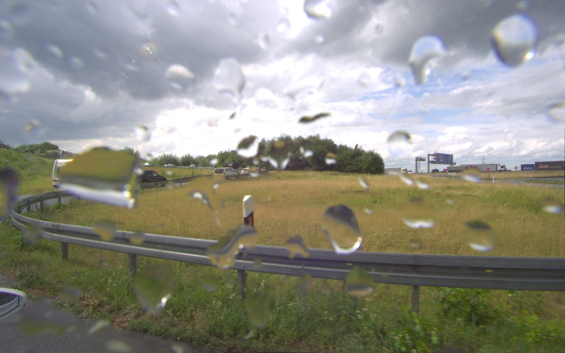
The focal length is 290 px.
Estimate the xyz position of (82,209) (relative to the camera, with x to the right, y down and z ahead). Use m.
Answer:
(-9.71, 1.52, 14.02)

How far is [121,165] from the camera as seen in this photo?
2572cm

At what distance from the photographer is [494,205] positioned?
19469mm

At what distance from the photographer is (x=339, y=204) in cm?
2141

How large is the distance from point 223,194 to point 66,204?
10962 mm

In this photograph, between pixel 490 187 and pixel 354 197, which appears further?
pixel 490 187

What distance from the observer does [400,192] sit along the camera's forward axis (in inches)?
1045

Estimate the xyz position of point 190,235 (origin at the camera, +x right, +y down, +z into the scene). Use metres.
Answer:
(-2.65, 1.63, 8.29)

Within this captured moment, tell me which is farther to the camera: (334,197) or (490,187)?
(490,187)

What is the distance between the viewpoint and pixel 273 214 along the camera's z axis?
12.1 meters

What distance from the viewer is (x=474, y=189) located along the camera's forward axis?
2802 centimetres

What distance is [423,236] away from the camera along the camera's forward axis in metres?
7.90

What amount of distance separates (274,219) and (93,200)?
12407mm

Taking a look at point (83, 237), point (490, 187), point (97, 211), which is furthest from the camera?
point (490, 187)

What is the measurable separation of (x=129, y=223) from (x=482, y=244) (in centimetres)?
1080

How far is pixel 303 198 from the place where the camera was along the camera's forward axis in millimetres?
24376

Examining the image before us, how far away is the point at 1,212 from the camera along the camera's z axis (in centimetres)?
1240

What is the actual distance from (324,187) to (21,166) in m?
37.1

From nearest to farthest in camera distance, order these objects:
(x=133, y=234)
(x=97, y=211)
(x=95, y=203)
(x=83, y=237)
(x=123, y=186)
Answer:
(x=83, y=237) → (x=133, y=234) → (x=97, y=211) → (x=95, y=203) → (x=123, y=186)

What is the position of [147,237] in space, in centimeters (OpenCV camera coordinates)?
(-379, 164, 811)

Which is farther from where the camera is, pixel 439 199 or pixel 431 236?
pixel 439 199

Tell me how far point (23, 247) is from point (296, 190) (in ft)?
74.9

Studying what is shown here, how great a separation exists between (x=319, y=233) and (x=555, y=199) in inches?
744
